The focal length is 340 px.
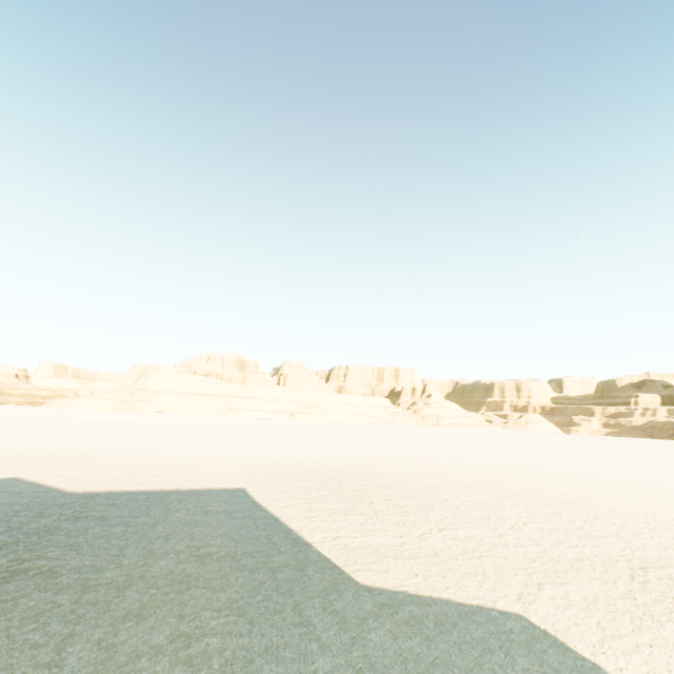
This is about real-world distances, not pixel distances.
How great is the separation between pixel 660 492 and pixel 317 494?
66.7ft

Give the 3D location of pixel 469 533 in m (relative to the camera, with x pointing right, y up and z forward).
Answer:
(4.34, -6.45, 11.06)

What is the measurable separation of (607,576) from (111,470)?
20840mm

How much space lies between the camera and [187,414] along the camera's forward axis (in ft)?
239

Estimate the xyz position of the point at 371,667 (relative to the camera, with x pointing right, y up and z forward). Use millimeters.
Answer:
(515, -4971, 5074)

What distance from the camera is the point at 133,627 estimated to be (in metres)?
5.68

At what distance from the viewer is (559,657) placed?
18.0ft

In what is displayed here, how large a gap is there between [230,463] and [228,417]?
57849mm

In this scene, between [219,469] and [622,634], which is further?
[219,469]

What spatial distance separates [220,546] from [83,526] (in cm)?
444

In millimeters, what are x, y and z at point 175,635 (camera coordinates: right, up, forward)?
(-2651, -4897, 5527)

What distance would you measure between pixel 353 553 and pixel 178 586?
14.1 feet

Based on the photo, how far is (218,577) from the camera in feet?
24.4

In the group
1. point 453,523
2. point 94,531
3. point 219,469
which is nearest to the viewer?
point 94,531

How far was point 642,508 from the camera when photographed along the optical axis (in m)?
15.6

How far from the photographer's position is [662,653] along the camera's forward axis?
5723mm

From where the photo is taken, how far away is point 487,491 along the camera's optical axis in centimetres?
1744

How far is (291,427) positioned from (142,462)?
4357cm

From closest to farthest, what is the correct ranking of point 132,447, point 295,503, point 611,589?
point 611,589, point 295,503, point 132,447

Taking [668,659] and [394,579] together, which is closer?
[668,659]

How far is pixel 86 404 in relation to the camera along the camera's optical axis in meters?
69.4

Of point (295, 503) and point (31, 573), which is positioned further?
point (295, 503)

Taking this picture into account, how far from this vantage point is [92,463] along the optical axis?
1909 centimetres
